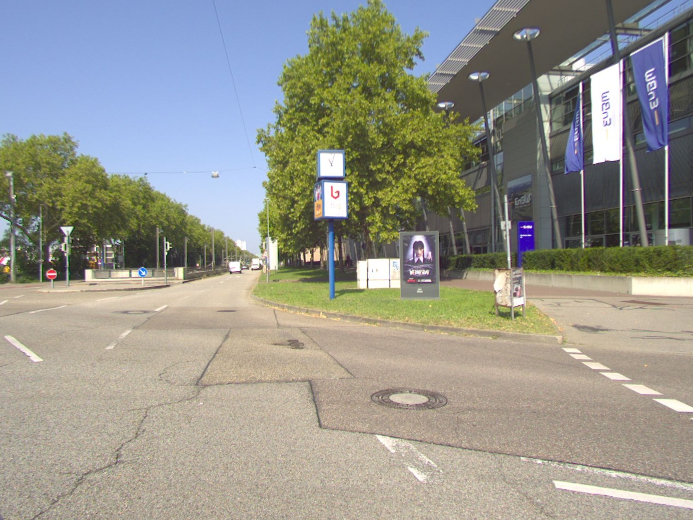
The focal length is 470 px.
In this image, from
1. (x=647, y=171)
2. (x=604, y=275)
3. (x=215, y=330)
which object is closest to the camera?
(x=215, y=330)

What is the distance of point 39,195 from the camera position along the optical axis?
2042 inches

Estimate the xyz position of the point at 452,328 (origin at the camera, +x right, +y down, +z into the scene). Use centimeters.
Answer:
(237, 147, 1053)

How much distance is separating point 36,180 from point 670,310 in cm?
6396

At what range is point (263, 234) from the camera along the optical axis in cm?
5595

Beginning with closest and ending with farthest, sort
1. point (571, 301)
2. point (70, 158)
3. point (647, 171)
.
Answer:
point (571, 301) < point (647, 171) < point (70, 158)

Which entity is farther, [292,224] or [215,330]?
[292,224]

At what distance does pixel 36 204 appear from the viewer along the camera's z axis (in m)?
55.6

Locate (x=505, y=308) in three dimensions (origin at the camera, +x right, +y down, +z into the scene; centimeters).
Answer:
(453, 134, 1350)

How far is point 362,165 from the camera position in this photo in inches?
1077

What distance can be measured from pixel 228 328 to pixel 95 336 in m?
2.79

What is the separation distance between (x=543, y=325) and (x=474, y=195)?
62.0 feet

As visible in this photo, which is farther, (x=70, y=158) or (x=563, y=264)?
(x=70, y=158)

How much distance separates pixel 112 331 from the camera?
10.1 metres

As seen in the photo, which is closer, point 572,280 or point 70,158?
point 572,280

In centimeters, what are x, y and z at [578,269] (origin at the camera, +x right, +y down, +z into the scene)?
(1117, 43, 2300)

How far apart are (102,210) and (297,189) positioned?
3714cm

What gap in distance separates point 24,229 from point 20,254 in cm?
332

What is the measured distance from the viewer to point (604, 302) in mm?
15453

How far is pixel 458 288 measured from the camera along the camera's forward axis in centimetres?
2438

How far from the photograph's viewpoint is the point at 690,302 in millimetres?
15017

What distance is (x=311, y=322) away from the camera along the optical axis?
12.5 m

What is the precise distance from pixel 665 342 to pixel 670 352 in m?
1.00
